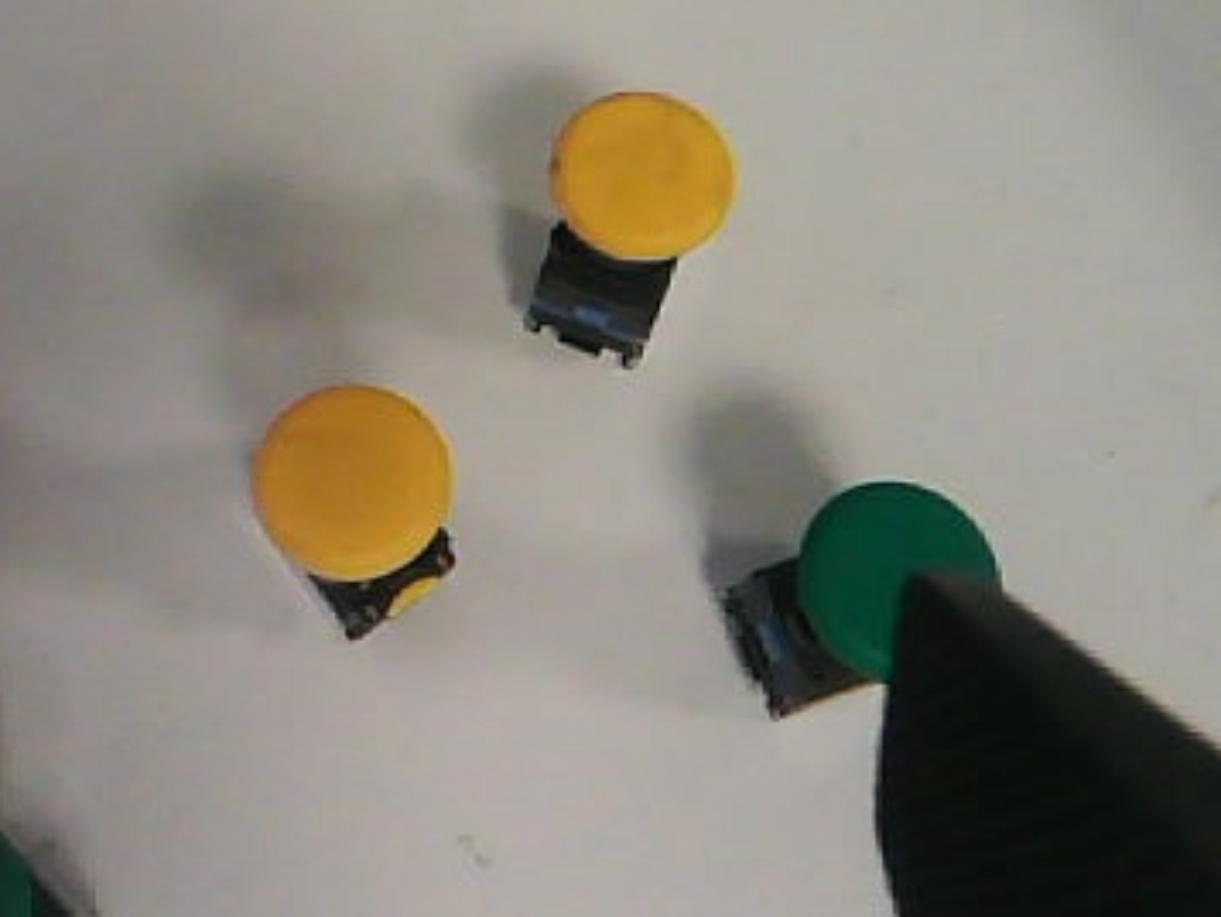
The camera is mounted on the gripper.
How wide is the yellow cap at pixel (641, 159) where the fingers would close on it (cm)? A rough figure will do.
Answer:
4 centimetres
